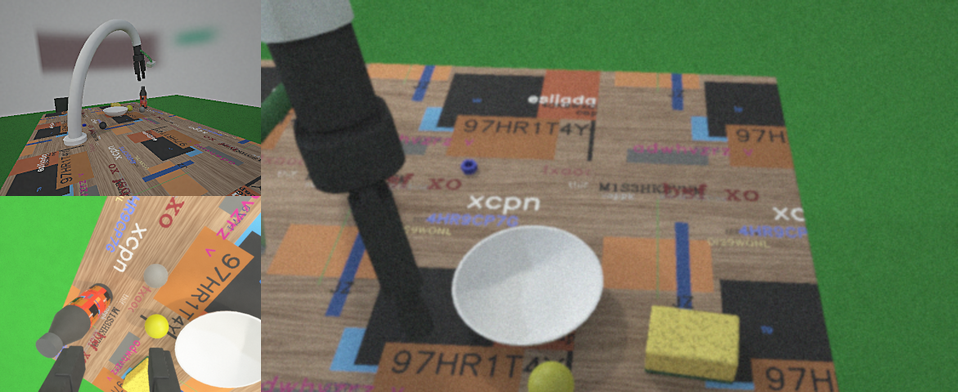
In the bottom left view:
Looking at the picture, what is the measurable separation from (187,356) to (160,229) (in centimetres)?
24.9

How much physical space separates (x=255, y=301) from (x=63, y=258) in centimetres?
124.0

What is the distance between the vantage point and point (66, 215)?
1.135 m

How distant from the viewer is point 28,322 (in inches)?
64.58

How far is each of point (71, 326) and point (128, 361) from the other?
0.752 feet

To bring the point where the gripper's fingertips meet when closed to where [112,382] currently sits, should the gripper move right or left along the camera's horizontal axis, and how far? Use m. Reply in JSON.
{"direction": "left", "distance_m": 0.038}

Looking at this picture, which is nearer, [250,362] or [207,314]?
[207,314]

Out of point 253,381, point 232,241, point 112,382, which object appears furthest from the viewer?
point 112,382

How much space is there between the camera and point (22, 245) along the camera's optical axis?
51.77 inches

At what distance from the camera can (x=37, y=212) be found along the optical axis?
1178 millimetres

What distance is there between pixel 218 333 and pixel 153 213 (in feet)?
0.805

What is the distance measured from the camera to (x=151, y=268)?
27.8 centimetres

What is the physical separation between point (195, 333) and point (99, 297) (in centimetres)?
19.7

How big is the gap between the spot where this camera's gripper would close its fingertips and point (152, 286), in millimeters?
187

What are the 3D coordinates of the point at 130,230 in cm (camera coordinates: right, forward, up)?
(0.0, 29.5, 10.9)

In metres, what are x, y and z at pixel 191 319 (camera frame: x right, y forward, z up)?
(0.118, 0.331, -0.050)

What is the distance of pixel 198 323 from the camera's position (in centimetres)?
31.9

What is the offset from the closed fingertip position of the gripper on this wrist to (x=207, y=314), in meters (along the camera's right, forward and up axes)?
(0.134, 0.165, 0.009)

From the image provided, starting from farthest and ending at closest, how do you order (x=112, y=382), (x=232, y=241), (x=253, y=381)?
(x=112, y=382) → (x=253, y=381) → (x=232, y=241)

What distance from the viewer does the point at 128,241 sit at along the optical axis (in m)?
0.303

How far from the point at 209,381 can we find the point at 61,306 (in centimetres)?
135.1

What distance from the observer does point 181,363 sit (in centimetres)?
33.1

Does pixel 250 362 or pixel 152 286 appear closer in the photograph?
pixel 152 286

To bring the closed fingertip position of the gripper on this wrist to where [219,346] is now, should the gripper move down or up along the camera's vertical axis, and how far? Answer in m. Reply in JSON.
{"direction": "down", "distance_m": 0.059}

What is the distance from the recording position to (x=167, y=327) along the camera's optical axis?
0.315m

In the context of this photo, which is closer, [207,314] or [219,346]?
[207,314]

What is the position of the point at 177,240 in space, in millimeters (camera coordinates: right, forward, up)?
(77, 282, 89)
